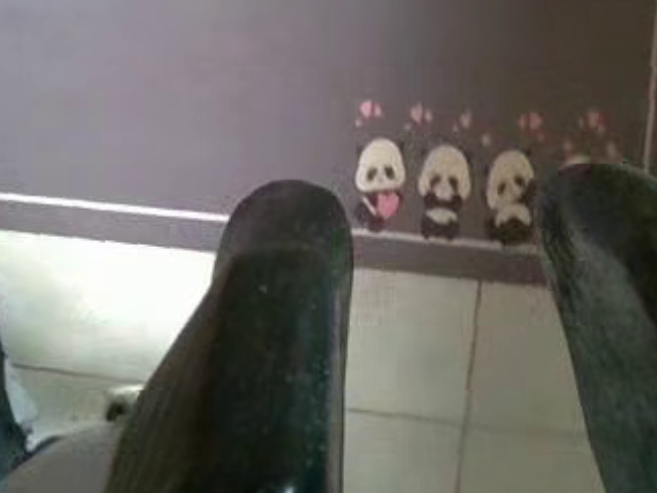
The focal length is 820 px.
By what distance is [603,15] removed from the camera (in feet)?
2.048

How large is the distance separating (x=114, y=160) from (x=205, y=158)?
2.86 inches

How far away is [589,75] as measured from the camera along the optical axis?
0.629 meters

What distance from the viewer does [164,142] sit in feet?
2.119

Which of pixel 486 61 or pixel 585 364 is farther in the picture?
pixel 486 61

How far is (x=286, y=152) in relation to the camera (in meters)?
0.643

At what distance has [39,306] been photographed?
66.2cm

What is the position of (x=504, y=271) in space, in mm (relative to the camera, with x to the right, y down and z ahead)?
(138, 19, 647)

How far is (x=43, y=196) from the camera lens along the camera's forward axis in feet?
2.141

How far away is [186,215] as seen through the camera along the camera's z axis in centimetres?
65.2

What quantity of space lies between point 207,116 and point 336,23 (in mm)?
126

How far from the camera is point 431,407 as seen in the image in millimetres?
659

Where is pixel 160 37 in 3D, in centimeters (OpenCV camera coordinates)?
(-13.3, -16.6, 63.8)

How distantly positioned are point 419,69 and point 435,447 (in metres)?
0.296

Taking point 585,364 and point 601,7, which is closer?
point 585,364

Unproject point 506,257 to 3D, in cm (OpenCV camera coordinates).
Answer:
(13.9, 0.8, 64.5)

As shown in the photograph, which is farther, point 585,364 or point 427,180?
point 427,180

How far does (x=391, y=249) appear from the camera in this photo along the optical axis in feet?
2.126

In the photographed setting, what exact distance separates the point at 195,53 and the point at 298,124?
0.099m

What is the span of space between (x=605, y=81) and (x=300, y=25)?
9.57 inches
